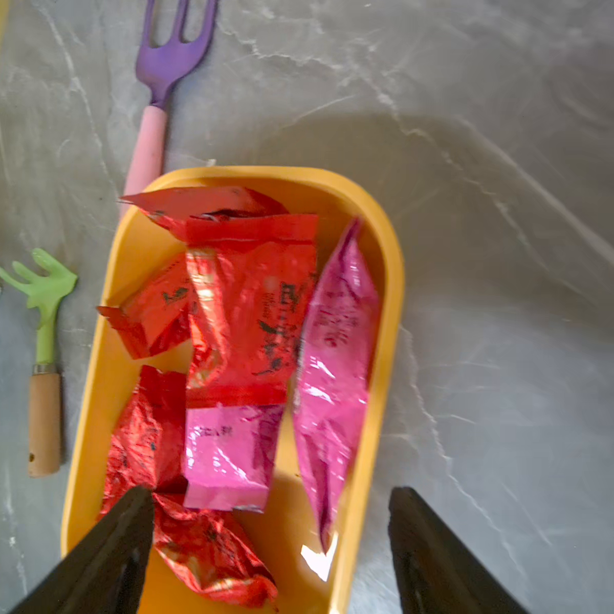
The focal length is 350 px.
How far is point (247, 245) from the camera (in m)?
0.134
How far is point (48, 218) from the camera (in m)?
0.349
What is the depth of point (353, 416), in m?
0.146
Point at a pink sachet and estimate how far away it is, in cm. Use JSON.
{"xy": [344, 305], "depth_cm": 15.0}
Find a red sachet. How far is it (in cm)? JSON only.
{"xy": [150, 321], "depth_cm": 17.5}
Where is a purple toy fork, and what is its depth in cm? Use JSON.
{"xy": [167, 62], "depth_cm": 28.2}
